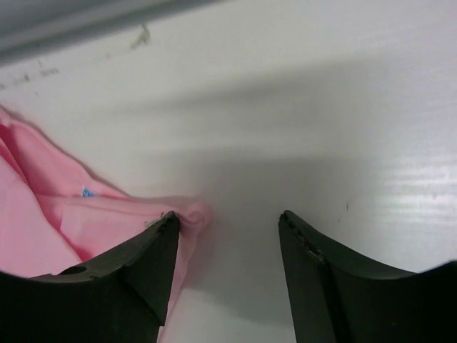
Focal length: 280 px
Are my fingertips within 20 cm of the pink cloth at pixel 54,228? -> Yes.
